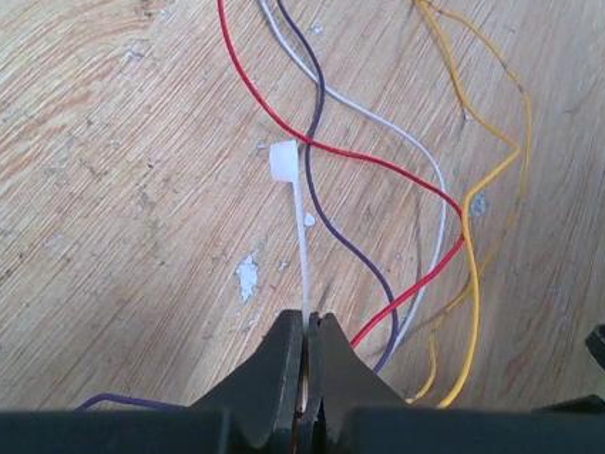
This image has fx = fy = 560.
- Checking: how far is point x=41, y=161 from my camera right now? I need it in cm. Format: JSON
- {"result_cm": 18.8}
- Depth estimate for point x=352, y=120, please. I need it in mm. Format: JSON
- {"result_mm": 245}
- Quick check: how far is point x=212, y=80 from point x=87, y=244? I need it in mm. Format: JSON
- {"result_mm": 84}
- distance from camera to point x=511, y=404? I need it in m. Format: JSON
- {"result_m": 0.224}
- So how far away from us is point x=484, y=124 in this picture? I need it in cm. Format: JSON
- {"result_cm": 27.6}
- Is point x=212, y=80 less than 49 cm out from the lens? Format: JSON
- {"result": true}
